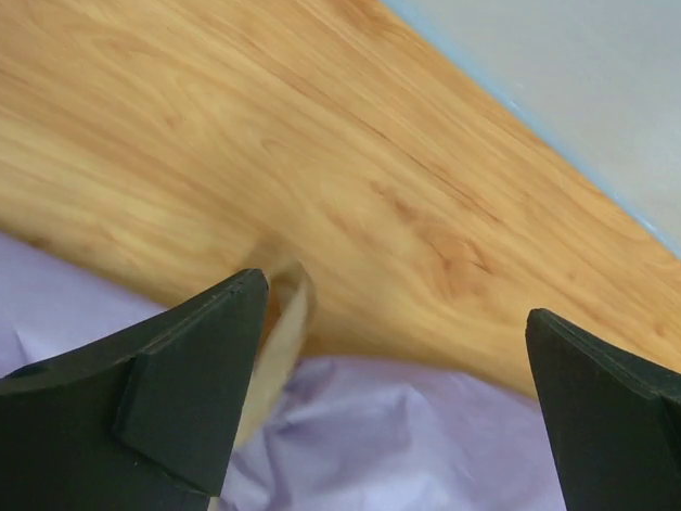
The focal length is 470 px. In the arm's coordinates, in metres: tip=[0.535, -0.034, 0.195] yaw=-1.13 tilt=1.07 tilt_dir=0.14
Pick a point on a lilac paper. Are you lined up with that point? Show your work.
Lilac paper: pixel (388, 435)
Spot straight below the gripper: (261, 309)
Error right in the image ≈ 0.060 m
Error up in the image ≈ -0.070 m
Image right, in the arm's axes = (cos(yaw), sin(yaw)) = (cos(-1.13), sin(-1.13)) = (0.427, -0.904)
Image up, in the arm's axes = (-sin(yaw), cos(yaw)) = (0.904, 0.427)
Move = error right × image right + error up × image up = 0.060 × (0.427, -0.904) + (-0.070) × (0.904, 0.427) = (-0.038, -0.084) m
Goal = tip + move = (0.535, -0.034) + (-0.038, -0.084) = (0.497, -0.118) m
Distance to move = √((-0.038)² + (-0.084)²) = 0.092 m
Lined up (within 0.02 m)? 0.092 ≥ 0.02, so no
